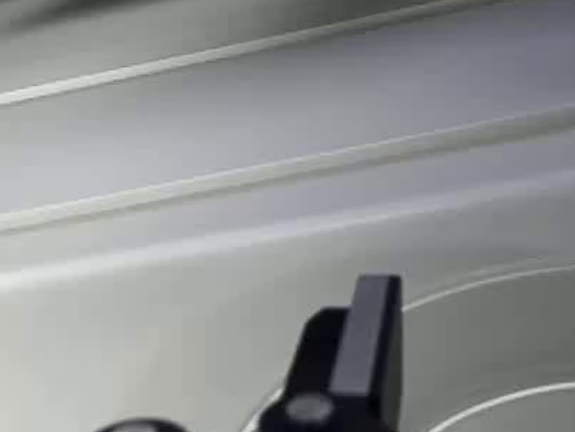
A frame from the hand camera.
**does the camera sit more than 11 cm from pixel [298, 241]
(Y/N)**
Y

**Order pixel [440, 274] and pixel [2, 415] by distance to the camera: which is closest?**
It looks like pixel [440, 274] is nearer.

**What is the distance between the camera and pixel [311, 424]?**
Depth: 11.6 cm.

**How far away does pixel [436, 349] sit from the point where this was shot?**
25.0 cm or so.

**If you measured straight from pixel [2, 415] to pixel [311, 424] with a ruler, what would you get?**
It comes to 21.6 cm.

